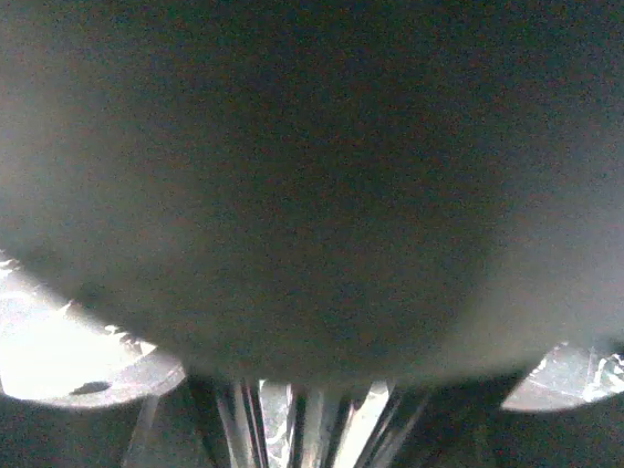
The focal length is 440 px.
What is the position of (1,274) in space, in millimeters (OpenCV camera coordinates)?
(-268, 35, 374)

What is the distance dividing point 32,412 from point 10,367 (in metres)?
0.363

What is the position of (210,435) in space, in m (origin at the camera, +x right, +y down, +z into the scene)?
(-0.013, 0.025, 0.053)

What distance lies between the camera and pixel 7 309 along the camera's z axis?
0.351m

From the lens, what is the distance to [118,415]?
0.036 metres

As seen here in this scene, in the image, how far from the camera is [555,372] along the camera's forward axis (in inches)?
14.33

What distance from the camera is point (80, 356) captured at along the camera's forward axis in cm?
33.1

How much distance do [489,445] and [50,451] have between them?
34mm

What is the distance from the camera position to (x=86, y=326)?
0.348 metres

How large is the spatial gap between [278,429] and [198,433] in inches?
10.84

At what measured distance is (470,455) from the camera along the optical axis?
0.040 metres

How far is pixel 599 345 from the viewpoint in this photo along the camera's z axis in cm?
38.7

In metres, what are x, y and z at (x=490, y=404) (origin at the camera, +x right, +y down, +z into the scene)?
(0.015, 0.014, 0.036)

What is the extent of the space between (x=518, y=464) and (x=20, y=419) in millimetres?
37

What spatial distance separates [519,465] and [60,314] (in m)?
0.394

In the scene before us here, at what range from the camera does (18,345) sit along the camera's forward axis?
1.087ft

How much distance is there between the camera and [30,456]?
3.0cm
